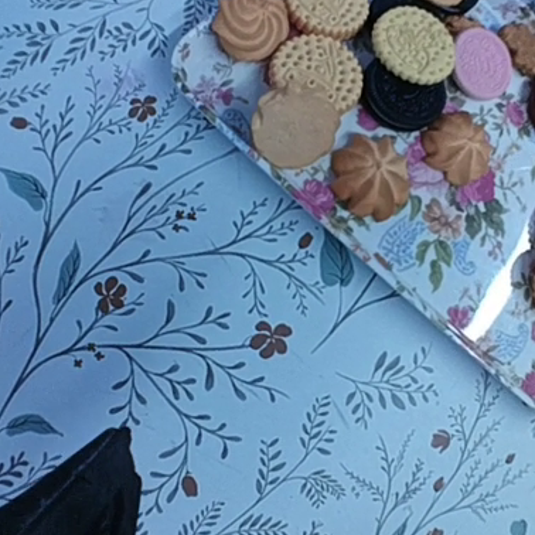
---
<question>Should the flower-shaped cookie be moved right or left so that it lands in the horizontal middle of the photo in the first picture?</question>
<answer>left</answer>
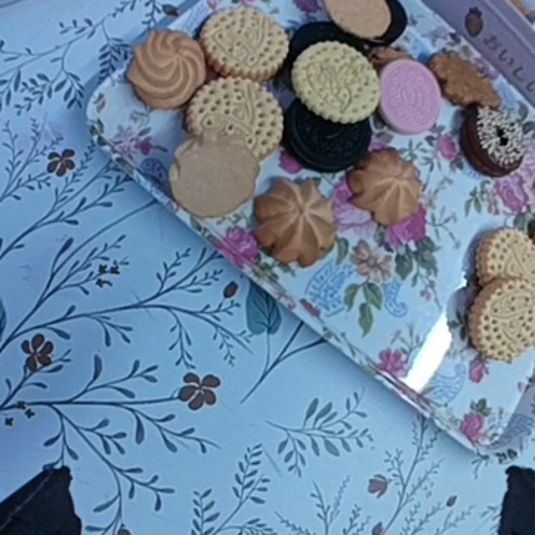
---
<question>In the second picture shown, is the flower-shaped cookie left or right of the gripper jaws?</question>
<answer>right</answer>
